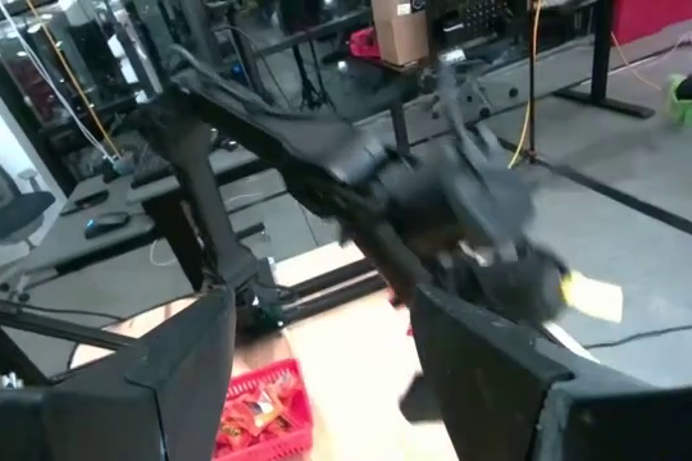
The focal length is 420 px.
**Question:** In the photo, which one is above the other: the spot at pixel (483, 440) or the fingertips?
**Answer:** the fingertips

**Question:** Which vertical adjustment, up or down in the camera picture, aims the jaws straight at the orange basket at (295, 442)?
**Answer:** down

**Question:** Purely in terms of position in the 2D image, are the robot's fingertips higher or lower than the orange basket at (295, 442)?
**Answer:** higher

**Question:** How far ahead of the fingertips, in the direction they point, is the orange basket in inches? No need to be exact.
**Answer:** 11

